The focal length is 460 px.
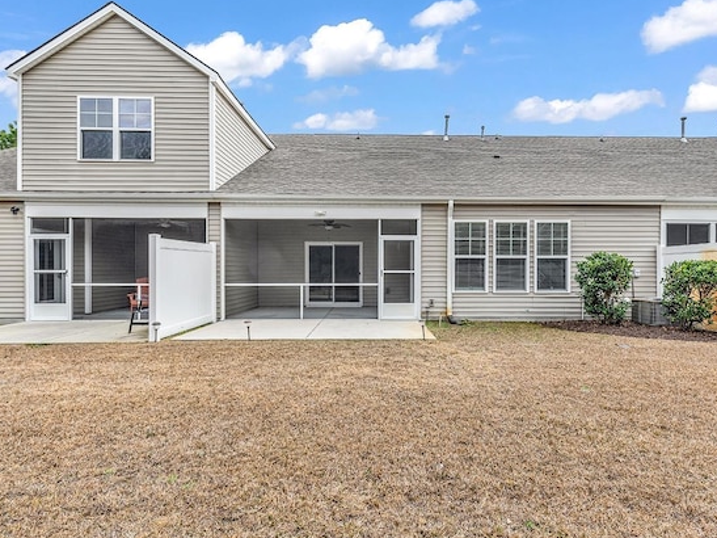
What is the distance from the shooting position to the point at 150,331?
27.7 feet

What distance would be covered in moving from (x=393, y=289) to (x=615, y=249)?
17.5 feet

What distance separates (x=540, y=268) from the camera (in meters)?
10.9

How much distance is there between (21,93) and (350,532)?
41.5 ft

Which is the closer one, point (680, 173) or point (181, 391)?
point (181, 391)

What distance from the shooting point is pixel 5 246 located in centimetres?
1090

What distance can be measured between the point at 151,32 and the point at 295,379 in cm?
935

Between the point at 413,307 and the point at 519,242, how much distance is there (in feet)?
9.73

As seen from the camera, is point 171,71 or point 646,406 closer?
point 646,406

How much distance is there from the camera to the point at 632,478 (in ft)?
9.82

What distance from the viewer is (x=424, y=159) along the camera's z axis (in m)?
13.9

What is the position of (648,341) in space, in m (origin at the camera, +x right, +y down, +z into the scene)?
(5.18, 1.30, 8.07)

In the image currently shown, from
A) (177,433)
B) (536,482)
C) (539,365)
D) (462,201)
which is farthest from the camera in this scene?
(462,201)

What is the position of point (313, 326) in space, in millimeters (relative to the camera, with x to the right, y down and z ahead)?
(-976, 1268, 10322)

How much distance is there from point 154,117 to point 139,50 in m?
1.55

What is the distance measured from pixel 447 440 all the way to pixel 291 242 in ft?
40.2

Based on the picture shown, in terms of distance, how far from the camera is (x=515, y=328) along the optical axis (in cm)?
969

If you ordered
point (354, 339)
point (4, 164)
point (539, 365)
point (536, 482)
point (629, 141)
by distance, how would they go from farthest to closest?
point (629, 141) > point (4, 164) > point (354, 339) > point (539, 365) > point (536, 482)

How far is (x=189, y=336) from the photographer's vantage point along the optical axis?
8906 mm

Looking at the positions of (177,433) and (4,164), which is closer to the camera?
(177,433)

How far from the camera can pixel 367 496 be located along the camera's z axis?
284 cm

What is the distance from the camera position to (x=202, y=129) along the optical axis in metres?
11.0

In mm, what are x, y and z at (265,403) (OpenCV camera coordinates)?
(-934, 1358, 4713)
